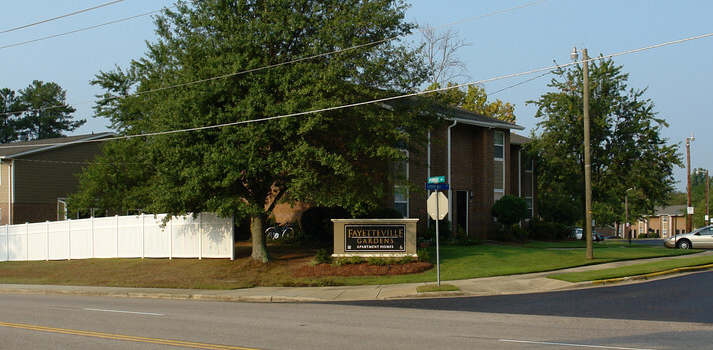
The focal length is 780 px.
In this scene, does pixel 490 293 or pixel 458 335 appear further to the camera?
pixel 490 293

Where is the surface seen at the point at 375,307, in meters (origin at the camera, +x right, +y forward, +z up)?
(0.48, 19.45, -3.28)

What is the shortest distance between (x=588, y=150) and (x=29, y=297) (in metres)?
20.0

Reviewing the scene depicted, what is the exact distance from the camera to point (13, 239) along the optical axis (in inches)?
1681

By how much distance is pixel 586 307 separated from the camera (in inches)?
708

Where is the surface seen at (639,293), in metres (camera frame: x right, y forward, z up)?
(7.56, 20.69, -3.16)

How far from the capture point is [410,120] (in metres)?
30.0

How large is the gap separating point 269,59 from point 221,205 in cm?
583

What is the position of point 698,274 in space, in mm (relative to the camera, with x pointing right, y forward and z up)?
(11432, 25822, -3324)

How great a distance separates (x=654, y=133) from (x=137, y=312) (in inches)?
1195

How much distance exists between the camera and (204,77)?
2808 cm

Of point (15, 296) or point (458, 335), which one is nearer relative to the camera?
point (458, 335)

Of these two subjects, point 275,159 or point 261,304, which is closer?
point 261,304

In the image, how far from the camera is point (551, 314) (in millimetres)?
16875

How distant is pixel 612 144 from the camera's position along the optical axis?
41.0 m

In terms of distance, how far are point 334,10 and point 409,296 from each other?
12138 mm

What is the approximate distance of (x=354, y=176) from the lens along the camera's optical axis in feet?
92.7

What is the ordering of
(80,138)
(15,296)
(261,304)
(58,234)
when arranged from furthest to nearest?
(80,138), (58,234), (15,296), (261,304)

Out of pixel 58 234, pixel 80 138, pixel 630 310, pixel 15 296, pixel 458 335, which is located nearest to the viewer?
pixel 458 335

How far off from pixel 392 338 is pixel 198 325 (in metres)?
4.55

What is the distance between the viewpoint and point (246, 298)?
75.6 feet

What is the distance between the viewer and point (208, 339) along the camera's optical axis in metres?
13.4

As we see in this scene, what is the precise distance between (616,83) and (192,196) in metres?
24.0
